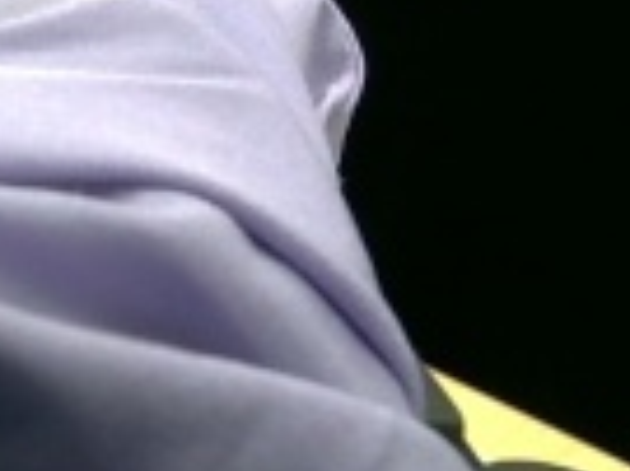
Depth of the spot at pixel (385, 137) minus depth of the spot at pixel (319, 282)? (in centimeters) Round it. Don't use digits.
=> One hundred seventy-six centimetres.
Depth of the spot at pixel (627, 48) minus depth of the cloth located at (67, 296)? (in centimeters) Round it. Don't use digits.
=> One hundred forty-four centimetres.
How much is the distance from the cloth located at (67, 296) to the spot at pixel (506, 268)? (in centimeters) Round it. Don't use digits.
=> One hundred sixty-six centimetres.
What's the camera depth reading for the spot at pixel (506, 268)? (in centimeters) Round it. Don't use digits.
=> One hundred seventy centimetres.
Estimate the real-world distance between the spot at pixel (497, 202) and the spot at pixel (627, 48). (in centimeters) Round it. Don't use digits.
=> Thirty centimetres.
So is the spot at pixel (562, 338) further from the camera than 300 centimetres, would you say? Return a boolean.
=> False
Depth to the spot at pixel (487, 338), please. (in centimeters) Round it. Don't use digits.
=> One hundred seventy-five centimetres.
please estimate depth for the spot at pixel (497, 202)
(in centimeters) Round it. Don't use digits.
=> One hundred seventy centimetres.
